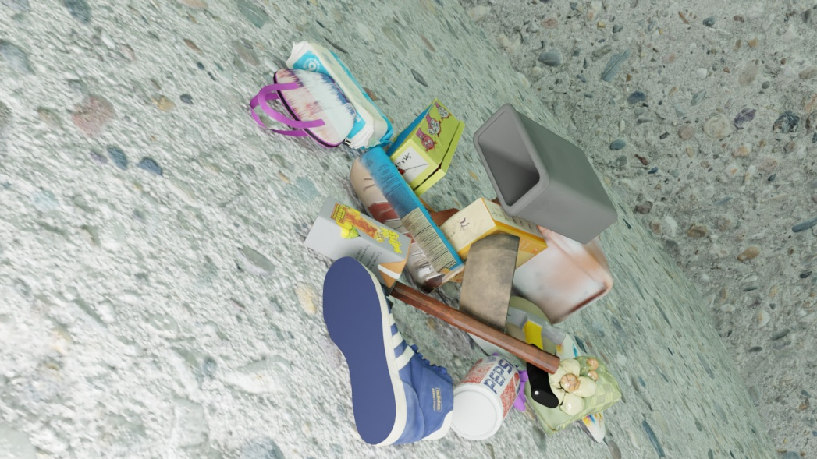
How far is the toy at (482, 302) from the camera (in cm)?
120.3
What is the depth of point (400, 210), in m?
1.049
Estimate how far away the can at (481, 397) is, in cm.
97.6
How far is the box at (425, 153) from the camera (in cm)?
121.9
